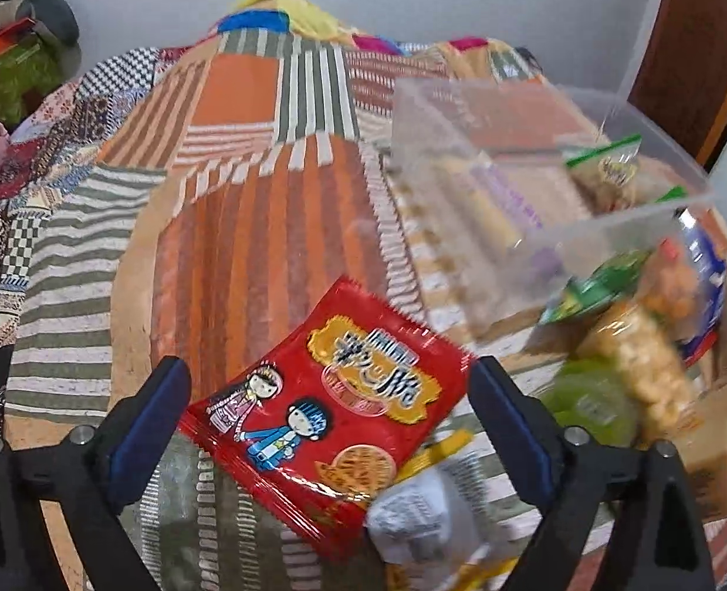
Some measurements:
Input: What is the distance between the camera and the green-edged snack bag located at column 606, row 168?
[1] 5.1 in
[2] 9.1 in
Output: 2
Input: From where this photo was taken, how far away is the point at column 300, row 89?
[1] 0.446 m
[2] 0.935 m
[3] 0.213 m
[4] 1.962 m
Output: 1
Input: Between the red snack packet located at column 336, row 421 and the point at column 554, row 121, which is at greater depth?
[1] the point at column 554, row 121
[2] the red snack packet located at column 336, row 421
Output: 1
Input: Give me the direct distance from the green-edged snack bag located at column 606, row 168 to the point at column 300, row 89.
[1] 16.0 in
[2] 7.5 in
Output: 1
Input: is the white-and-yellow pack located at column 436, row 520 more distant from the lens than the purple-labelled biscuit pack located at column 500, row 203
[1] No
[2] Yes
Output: 1
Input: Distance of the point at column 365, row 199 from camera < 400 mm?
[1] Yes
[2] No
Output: 1
